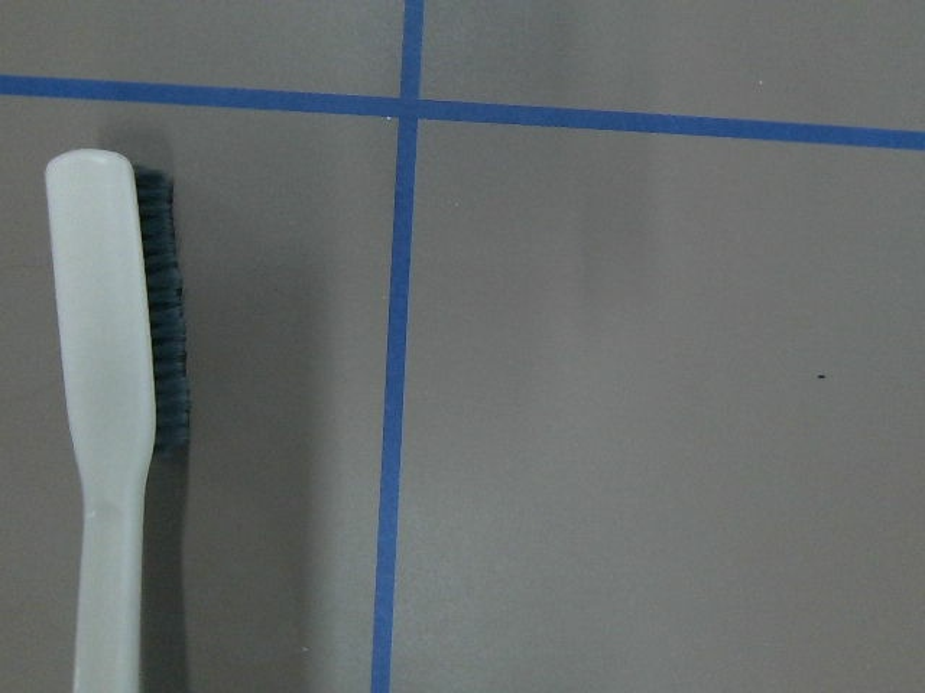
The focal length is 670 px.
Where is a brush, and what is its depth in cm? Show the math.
Location: (110, 217)
Endpoints: (68, 423), (188, 416)
Span in pixels = √((188 − 68)² + (423 − 416)²) = 120 px
True span ≈ 5.8 cm
Distance from the camera = focal length × true span / span in pixels = 670 × 5.8 / 120 = 32.4 cm
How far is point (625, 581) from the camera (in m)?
0.36
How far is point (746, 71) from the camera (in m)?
0.36
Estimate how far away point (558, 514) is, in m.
0.36
